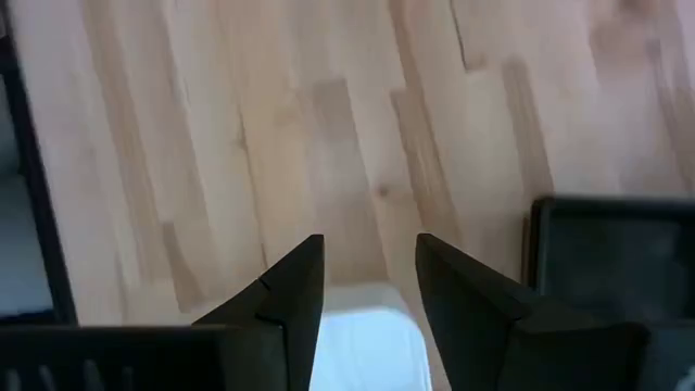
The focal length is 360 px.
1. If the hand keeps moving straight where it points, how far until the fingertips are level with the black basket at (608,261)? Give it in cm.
12.3 centimetres.
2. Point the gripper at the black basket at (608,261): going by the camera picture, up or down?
Down.
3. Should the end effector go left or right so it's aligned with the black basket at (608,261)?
Right.
